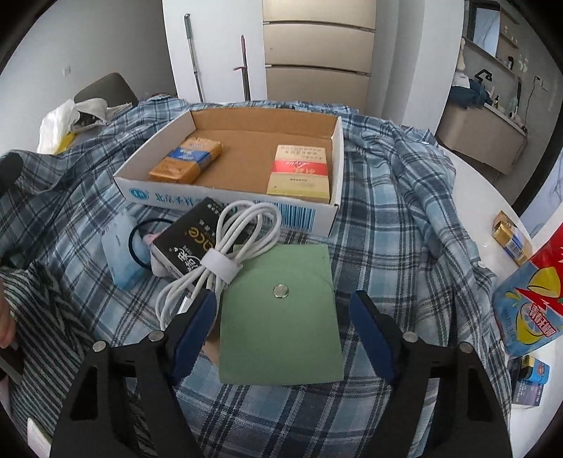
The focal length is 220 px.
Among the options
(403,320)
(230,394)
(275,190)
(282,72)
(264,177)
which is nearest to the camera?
(230,394)

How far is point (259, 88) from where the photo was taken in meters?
1.207

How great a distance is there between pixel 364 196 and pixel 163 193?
0.209 meters

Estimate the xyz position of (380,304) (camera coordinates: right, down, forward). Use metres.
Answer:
(0.078, 0.054, 0.149)

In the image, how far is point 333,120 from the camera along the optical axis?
0.266 metres

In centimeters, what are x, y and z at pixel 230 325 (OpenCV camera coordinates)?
(-2.9, 5.2, 11.7)

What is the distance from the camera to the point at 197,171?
23.3cm

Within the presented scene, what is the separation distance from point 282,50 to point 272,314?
1.137 metres

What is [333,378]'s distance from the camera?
9.8cm

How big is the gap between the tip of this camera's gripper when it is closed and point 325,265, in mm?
36

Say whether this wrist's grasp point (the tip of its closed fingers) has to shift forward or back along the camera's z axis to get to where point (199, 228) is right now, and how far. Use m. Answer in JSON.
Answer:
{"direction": "forward", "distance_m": 0.020}

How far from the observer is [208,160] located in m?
0.244

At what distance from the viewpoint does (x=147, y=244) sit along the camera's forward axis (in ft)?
0.506

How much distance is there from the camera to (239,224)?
13.6cm

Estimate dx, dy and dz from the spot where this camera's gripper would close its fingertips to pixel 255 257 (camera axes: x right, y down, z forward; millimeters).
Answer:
(-18, -21, 17)

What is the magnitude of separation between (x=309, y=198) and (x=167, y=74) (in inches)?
146.05

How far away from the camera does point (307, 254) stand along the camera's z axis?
0.485 ft

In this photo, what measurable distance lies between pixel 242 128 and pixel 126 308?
289 mm

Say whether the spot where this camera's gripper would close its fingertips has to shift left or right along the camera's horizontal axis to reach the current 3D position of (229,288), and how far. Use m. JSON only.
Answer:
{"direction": "left", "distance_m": 0.033}

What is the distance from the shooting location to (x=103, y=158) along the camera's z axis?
0.270m

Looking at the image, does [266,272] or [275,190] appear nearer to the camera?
[266,272]

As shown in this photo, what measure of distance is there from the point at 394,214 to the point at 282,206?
4.82 inches

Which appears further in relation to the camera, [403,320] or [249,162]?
[249,162]

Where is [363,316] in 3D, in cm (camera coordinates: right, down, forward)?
(3.6, 3.6, 8.5)

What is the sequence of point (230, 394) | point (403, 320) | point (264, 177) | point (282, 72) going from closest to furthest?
point (230, 394)
point (403, 320)
point (264, 177)
point (282, 72)

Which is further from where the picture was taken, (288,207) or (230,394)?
(288,207)

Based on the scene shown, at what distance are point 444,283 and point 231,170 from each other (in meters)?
0.246
